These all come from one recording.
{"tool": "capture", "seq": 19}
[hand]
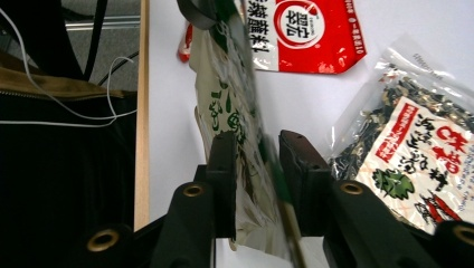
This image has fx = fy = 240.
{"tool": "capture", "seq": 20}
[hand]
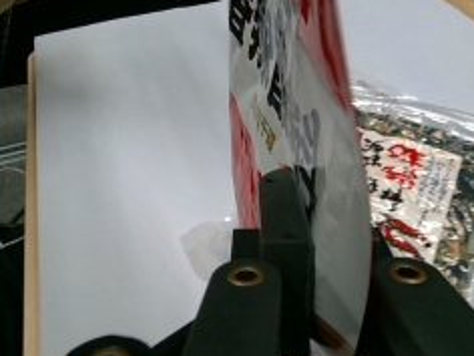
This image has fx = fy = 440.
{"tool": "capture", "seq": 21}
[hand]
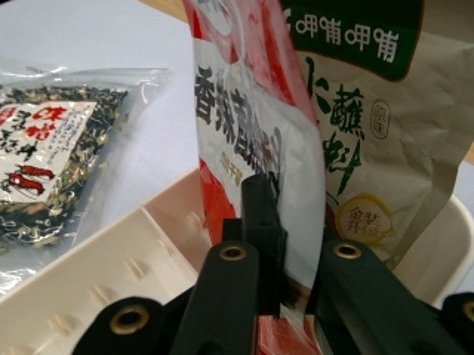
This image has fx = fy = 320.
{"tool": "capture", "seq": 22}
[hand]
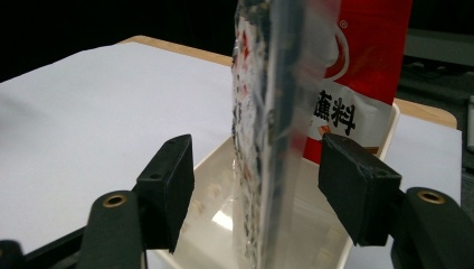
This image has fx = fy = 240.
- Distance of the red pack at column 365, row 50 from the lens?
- 6.1 inches
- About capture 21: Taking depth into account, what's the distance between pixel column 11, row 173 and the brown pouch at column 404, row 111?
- 11.4 inches
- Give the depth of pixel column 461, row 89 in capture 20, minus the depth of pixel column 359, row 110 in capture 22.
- 9.4 inches
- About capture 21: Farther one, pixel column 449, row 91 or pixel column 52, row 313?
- pixel column 52, row 313
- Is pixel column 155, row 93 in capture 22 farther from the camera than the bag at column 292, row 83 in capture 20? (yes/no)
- yes
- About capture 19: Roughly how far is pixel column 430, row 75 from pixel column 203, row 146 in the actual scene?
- 10.6 inches
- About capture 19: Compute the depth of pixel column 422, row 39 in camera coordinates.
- 12.3 inches
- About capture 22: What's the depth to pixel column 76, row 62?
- 22.3 inches
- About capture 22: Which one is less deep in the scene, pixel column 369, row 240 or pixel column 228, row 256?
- pixel column 369, row 240
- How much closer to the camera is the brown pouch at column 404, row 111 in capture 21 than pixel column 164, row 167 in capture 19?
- 4.1 inches
